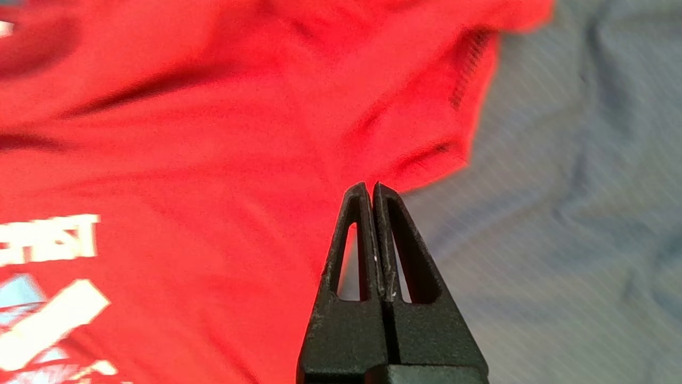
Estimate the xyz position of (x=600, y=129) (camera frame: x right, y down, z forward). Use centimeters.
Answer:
(16.6, -4.1, 21.6)

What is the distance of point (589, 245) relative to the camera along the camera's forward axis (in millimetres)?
226

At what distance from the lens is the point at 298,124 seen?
0.648 feet

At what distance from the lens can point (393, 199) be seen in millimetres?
112

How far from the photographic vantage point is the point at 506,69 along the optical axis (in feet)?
0.678

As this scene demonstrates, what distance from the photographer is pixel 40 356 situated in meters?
0.223

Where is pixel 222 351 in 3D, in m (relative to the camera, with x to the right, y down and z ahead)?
(-0.075, 0.101, 0.217)

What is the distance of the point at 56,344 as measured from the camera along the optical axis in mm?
220

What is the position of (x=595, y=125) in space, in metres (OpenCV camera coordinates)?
(0.162, -0.043, 0.216)

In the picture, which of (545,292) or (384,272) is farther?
(545,292)

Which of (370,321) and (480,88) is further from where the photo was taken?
(480,88)

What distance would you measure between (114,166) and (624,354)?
1.170 feet

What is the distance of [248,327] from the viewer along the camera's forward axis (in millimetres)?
215

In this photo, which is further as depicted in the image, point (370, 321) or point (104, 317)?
point (104, 317)

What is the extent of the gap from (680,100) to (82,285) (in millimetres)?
391

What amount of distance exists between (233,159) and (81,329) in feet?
0.491

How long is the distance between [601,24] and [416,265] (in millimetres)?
212

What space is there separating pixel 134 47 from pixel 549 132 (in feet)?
0.806

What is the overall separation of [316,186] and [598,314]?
211 mm

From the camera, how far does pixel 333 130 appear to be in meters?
0.198

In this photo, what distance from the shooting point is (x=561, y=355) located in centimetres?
23.6
